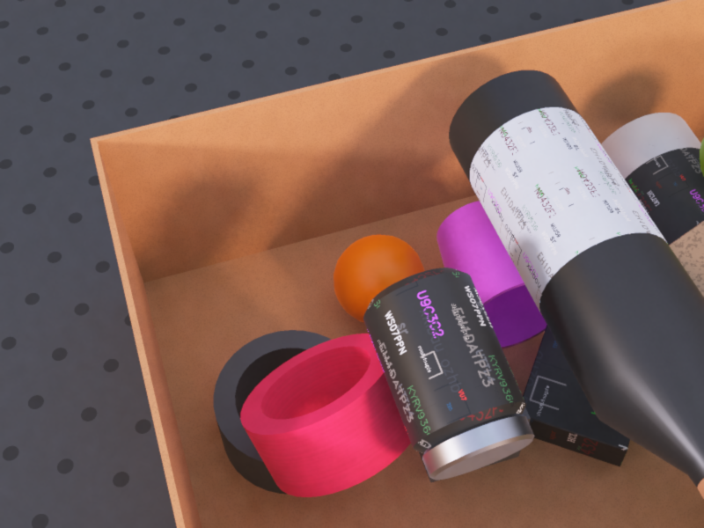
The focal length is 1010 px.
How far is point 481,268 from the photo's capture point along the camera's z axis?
72.8cm

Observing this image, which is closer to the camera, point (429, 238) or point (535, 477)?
point (535, 477)

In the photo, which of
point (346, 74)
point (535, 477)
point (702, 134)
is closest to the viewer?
point (535, 477)

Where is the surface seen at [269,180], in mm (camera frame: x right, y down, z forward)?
(-63, -64, 772)

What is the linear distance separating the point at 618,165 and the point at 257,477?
367 mm

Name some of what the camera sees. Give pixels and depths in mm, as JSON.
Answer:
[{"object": "jar", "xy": [447, 372], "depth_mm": 551}]

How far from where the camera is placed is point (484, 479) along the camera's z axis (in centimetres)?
71.3

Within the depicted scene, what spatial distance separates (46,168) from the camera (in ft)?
2.959

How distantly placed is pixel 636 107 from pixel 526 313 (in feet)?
0.677

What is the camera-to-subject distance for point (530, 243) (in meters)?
0.624

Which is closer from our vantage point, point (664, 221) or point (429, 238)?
point (664, 221)

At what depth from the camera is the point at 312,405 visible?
67.6 cm

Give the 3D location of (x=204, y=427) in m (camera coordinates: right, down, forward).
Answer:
(-0.108, 0.120, 0.743)

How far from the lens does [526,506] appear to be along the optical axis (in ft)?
2.299

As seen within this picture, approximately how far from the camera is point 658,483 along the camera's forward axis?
0.708 m

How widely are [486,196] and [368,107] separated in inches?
5.00

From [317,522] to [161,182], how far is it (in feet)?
0.877

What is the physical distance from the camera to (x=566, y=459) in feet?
2.364
